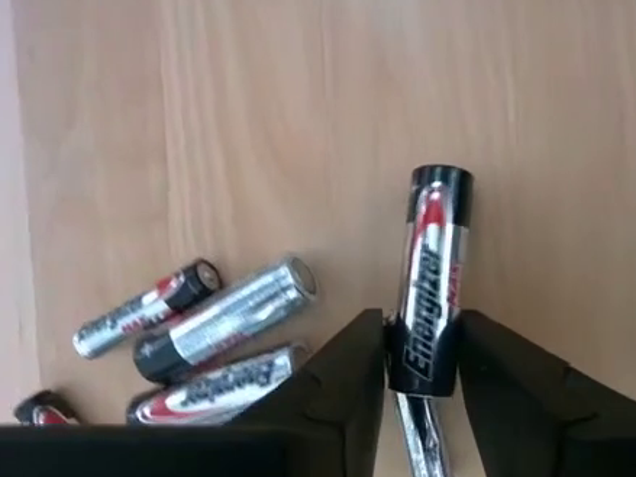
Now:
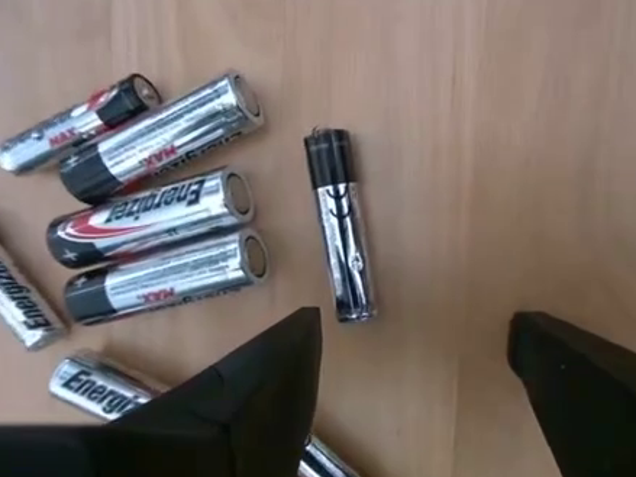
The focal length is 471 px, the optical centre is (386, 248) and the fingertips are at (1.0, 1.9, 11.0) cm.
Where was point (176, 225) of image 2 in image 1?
[248, 402]
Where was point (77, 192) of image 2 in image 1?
[150, 373]
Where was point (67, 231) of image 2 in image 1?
[145, 414]
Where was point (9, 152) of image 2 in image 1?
[86, 340]
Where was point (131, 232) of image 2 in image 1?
[206, 413]
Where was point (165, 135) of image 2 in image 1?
[232, 321]
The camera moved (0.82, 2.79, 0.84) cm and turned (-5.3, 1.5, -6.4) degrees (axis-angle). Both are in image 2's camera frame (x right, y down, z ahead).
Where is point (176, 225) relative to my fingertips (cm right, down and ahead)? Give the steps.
In image 1: (248, 402)
Lens distortion: small
Corrected for the turn = (248, 402) rotated by (5.3, -1.5, 6.4) degrees = (224, 340)
Parallax in y = 340 − 225 = 115 px
Pixels from centre = 340 − 248 = 92 px
Depth = (focal length × move down − pixels from centre × move ahead) / parallax = (471 × 2.79 − 92 × 0.84) / 115 = (1314.09 − 77.28) / 115 = 1236.81 / 115 = 10.8 cm
Right of the camera = (x − centre x) × depth / focal length = (176 − 386) × 10.8 / 471 = -4.8 cm
Down from the camera = (y − centre y) × depth / focal length = (225 − 248) × 10.8 / 471 = -0.5 cm
From the fingertips = (right, down, depth) − fingertips = (-4.8, -0.5, 10.8) − (1.0, 1.9, 11.0) = (-5.8, -2.4, -0.2) cm
Is that point where the fingertips would close? no
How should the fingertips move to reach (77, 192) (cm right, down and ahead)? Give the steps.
In image 1: (150, 373)
Lens distortion: small
Corrected for the turn = (150, 373) rotated by (5.3, -1.5, 6.4) degrees = (129, 301)
Parallax in y = 301 − 192 = 109 px
Pixels from centre = 301 − 248 = 53 px
Depth = (focal length × move down − pixels from centre × move ahead) / parallax = (471 × 2.79 − 53 × 0.84) / 109 = (1314.09 − 44.52) / 109 = 1269.57 / 109 = 11.6 cm
Right of the camera = (x − centre x) × depth / focal length = (77 − 386) × 11.6 / 471 = -7.6 cm
Down from the camera = (y − centre y) × depth / focal length = (192 − 248) × 11.6 / 471 = -1.4 cm
From the fingertips = (right, down, depth) − fingertips = (-7.6, -1.4, 11.6) − (1.0, 1.9, 11.0) = (-8.6, -3.3, 0.6) cm
Is that point where the fingertips would close? no
